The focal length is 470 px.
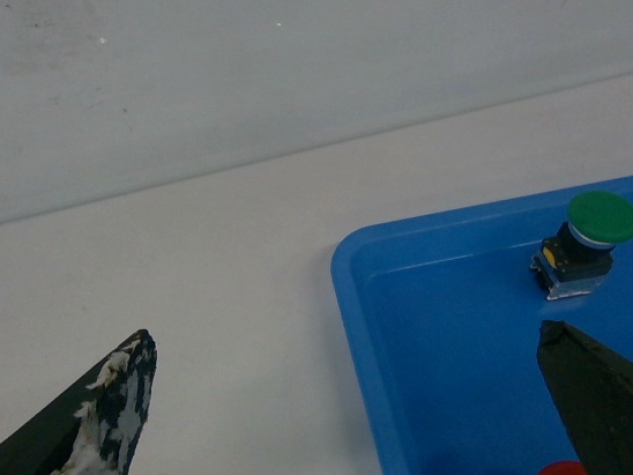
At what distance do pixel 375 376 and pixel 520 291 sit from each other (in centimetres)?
12.9

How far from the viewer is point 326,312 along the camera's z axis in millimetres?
329

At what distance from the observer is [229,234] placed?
38.3 cm

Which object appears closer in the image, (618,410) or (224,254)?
(618,410)

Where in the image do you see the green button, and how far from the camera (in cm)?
(602,217), 26.8 cm

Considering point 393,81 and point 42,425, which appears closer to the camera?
point 42,425

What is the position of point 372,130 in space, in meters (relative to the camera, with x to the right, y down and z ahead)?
(0.056, -0.107, 0.467)

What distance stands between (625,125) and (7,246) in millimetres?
561

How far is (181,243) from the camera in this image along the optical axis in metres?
0.381

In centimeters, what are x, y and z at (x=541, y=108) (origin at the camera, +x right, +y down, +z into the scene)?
(22.0, -12.7, 45.9)

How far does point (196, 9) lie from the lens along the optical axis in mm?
367

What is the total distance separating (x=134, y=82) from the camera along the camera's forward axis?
0.389 meters

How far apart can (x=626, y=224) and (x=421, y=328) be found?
13.4cm

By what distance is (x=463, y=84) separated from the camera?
0.467 m

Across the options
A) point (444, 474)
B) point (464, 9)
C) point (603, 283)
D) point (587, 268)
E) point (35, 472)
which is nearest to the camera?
point (35, 472)

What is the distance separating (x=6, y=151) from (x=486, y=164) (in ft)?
1.364

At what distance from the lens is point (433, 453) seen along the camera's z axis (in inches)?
10.39

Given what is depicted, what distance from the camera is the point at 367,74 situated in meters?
0.435
